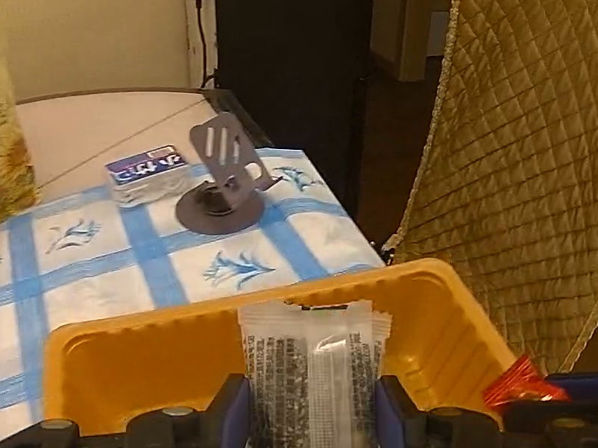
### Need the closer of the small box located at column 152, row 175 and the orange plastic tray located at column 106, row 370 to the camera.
orange plastic tray

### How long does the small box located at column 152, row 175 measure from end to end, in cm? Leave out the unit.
8.4

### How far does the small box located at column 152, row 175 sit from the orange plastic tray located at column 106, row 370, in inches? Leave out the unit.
10.0

